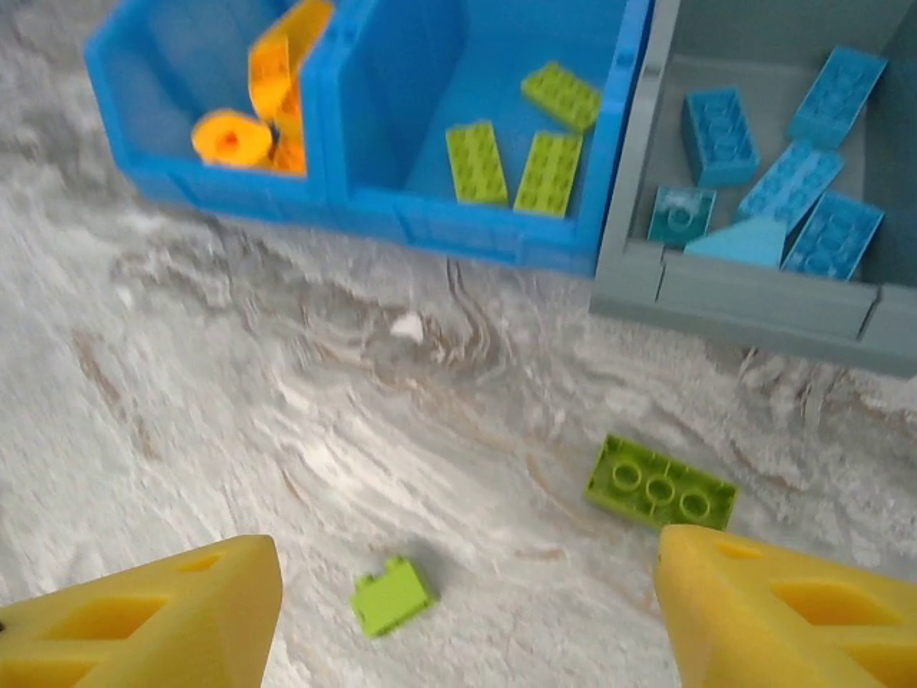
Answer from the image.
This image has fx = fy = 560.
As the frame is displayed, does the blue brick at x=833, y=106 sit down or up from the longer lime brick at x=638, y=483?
up
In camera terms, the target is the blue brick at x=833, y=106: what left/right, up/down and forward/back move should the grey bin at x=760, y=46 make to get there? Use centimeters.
2.4 cm right, then 5.8 cm down, then 3.9 cm back
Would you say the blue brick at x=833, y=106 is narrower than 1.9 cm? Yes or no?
no
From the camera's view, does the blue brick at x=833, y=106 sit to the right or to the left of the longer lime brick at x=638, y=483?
right
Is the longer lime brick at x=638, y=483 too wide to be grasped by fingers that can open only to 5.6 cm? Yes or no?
no
